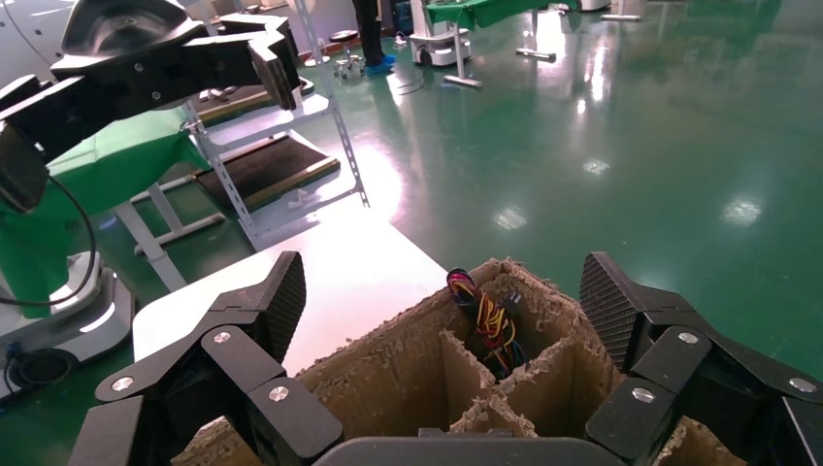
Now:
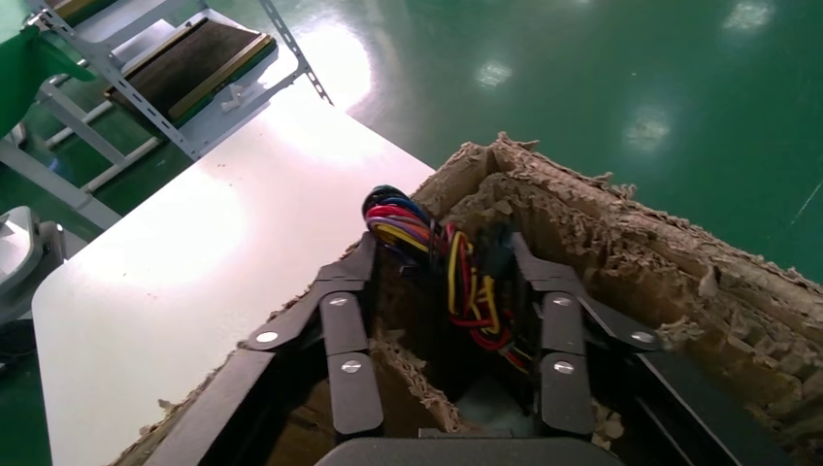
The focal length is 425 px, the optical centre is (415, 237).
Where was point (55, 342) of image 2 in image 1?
[151, 353]
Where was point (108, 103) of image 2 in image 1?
[183, 180]
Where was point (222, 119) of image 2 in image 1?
[285, 214]
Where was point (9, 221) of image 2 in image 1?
[82, 262]
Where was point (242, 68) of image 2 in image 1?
[310, 178]
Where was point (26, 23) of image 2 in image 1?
[184, 127]
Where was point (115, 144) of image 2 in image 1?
[177, 213]
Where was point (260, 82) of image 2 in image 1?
[322, 191]
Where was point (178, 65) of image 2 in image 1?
[258, 166]
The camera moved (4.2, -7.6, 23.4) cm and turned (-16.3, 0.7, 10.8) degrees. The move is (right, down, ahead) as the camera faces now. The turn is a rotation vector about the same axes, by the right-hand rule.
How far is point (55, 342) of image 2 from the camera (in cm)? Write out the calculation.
In image 1: (151, 353)
Lens distortion: small
With the camera's turn undone = (151, 353) rotated by (16.3, -0.7, -10.8) degrees = (172, 276)
Shift in x = 172 - 55 = 117 px
Pixels from centre = 172 - 415 = -243 px
Depth = (focal length * move right - pixels from centre * move ahead) / shift = (425 * 4.2 - (-243) * 23.4) / 117 = (1785 - (-5686.2)) / 117 = 7471.2 / 117 = 63.9 cm
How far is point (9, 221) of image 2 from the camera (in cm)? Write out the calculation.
In image 1: (82, 262)
Lens distortion: small
With the camera's turn undone = (82, 262) rotated by (16.3, -0.7, -10.8) degrees = (72, 204)
Shift in x = 72 - 9 = 63 px
Pixels from centre = 72 - 415 = -343 px
Depth = (focal length * move right - pixels from centre * move ahead) / shift = (425 * 4.2 - (-343) * 23.4) / 63 = (1785 - (-8026.2)) / 63 = 9811.2 / 63 = 155.7 cm
